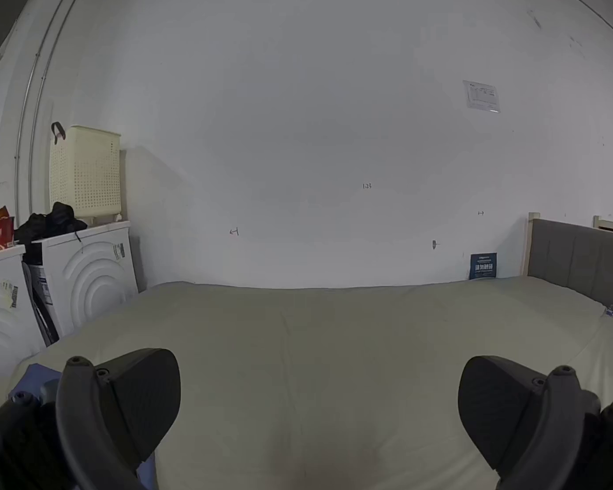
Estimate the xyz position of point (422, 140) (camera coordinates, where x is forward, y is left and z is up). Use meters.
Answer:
(1.026, -0.541, 0.493)

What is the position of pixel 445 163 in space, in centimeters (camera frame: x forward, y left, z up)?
(103.4, -66.1, 38.8)

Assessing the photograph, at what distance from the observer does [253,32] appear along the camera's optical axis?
995mm

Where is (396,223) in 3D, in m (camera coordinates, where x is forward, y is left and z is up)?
(1.106, -0.416, 0.097)

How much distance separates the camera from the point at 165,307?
908 millimetres

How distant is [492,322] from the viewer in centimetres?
63.9

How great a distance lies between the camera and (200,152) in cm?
113.3

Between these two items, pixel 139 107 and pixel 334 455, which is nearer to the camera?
pixel 334 455

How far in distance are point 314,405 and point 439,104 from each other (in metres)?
1.31

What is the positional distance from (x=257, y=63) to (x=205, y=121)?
39.8 cm

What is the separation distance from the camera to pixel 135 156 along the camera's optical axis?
1167 millimetres

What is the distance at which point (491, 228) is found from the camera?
41.70 inches

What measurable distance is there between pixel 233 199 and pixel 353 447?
108.9 cm

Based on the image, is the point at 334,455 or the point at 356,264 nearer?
the point at 334,455

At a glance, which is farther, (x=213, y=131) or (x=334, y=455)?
(x=213, y=131)

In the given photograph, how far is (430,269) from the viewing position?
112.6 centimetres

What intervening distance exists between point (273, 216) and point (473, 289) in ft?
3.18

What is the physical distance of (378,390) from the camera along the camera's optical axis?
0.46 meters

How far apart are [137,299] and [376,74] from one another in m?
1.54

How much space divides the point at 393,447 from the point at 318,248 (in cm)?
90.9

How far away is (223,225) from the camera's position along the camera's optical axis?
1.18 metres
